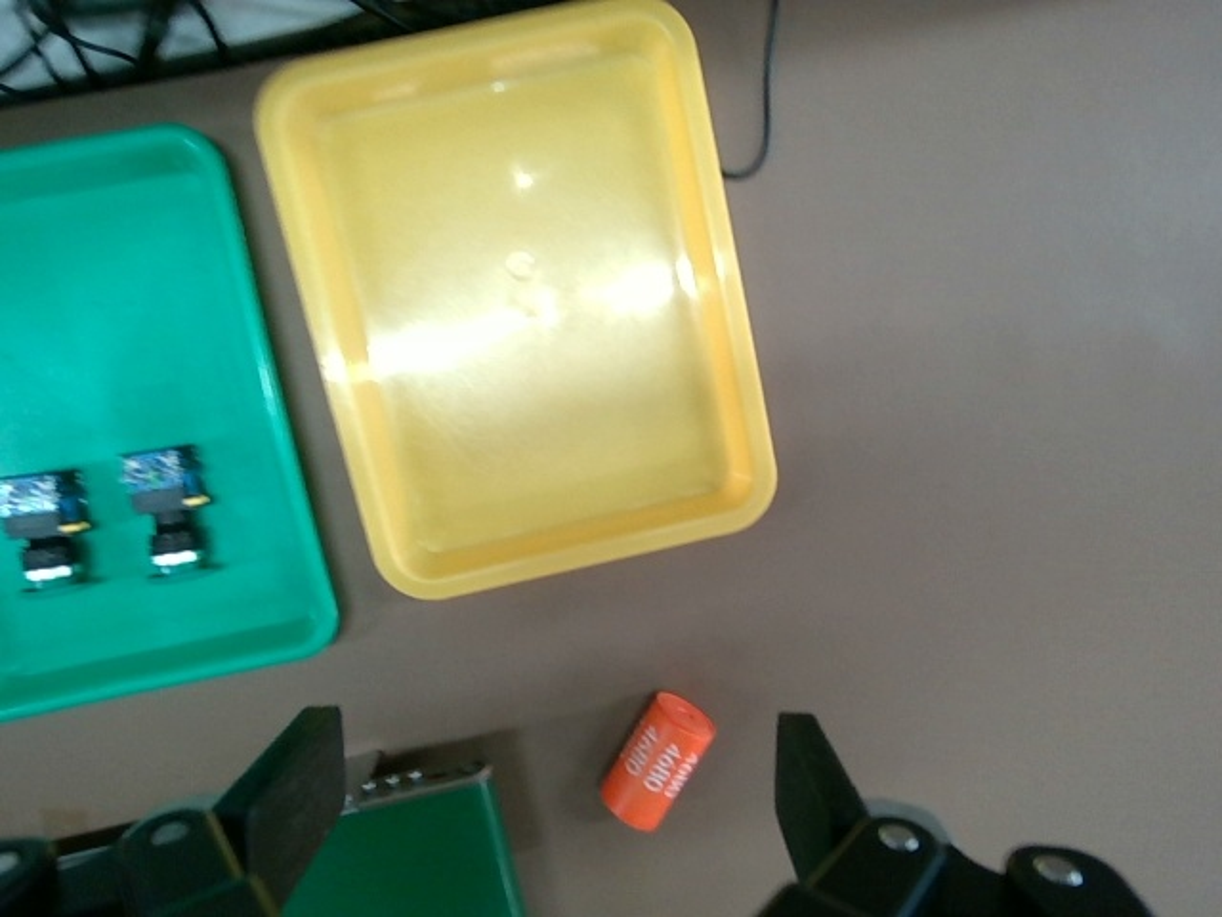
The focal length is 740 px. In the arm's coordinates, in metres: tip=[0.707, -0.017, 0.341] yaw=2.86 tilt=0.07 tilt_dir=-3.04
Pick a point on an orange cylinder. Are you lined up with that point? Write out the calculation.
Orange cylinder: pixel (669, 744)
Spot straight below the gripper: (564, 504)
Offset right in the image ≈ 0.067 m
Offset up in the image ≈ -0.157 m
Image right, in the arm's axes = (cos(yaw), sin(yaw)) = (cos(2.86), sin(2.86)) = (-0.961, 0.278)
Image up, in the arm's axes = (-sin(yaw), cos(yaw)) = (-0.278, -0.961)
Move = offset right × image right + offset up × image up = 0.067 × (-0.961, 0.278) + (-0.157) × (-0.278, -0.961) = (-0.021, 0.170) m
Goal = tip + move = (0.707, -0.017) + (-0.021, 0.170) = (0.686, 0.153) m
Distance to move = √((-0.021)² + 0.170²) = 0.171 m
Lined up (within 0.02 m)? 0.171 ≥ 0.02, so no
